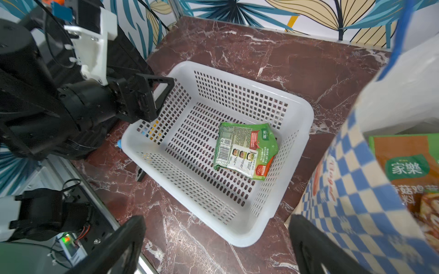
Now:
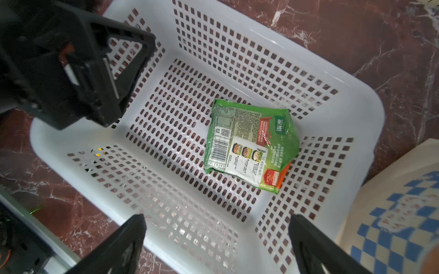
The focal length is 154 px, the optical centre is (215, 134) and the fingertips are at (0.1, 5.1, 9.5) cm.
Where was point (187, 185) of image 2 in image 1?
[202, 180]
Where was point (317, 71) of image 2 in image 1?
[277, 96]
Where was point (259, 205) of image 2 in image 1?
[253, 192]
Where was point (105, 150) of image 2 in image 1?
[153, 155]
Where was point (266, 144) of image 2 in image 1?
[256, 148]
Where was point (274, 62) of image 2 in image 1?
[254, 95]
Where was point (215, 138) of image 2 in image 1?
[220, 145]
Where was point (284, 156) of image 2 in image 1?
[269, 154]
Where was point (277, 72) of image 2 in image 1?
[257, 101]
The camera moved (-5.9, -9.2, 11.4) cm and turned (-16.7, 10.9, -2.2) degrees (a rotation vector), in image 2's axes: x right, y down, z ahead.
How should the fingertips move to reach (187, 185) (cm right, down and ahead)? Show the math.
In image 1: (202, 180)
Lens distortion: small
Without the rotation = (202, 180) rotated by (16.7, -10.9, 2.2) degrees = (172, 133)
Parallax in y = 133 − 185 = -52 px
Pixels from centre = 133 − 134 = -1 px
Depth = (focal length × move down − pixels from centre × move ahead) ÷ parallax = (154 × (-9.2) − (-1) × 11.4) ÷ (-52) = (-1416.8 − (-11.4)) ÷ (-52) = -1405.4 ÷ (-52) = 27.0 cm
Right of the camera ≈ -4.9 cm
Down from the camera ≈ 8.3 cm
Offset = (right, down, depth) − fingertips = (-4.9, 8.3, 27.0) − (0.1, 5.1, 9.5) = (-5.0, 3.2, 17.5) cm
Between the fingers? no
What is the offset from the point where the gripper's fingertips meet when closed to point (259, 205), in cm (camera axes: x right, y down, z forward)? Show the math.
In image 1: (253, 192)
Lens distortion: small
Without the rotation = (253, 192) rotated by (16.7, -10.9, 2.2) degrees = (220, 144)
Parallax in y = 144 − 205 = -61 px
Pixels from centre = 144 − 134 = 10 px
Depth = (focal length × move down − pixels from centre × move ahead) ÷ parallax = (154 × (-9.2) − 10 × 11.4) ÷ (-61) = (-1416.8 − 114) ÷ (-61) = -1530.8 ÷ (-61) = 25.1 cm
Right of the camera ≈ 7.2 cm
Down from the camera ≈ 10.7 cm
Offset = (right, down, depth) − fingertips = (7.2, 10.7, 25.1) − (0.1, 5.1, 9.5) = (7.1, 5.6, 15.6) cm
Between the fingers? no
